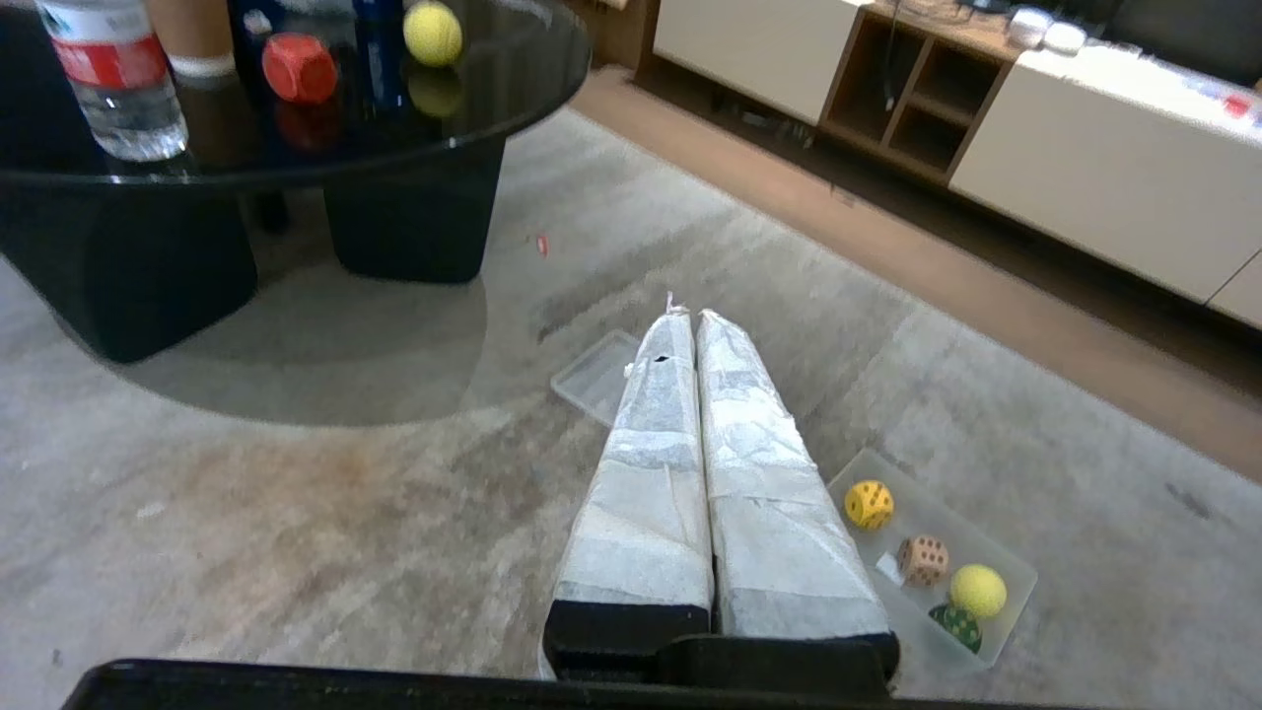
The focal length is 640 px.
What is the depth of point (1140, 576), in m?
0.942
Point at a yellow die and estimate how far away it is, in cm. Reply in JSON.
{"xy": [870, 499], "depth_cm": 89.5}
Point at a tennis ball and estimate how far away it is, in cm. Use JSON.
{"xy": [436, 37], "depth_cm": 74.4}
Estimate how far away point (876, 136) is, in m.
1.653
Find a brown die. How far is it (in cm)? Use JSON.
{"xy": [922, 550], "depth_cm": 85.0}
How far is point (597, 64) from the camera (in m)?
2.113
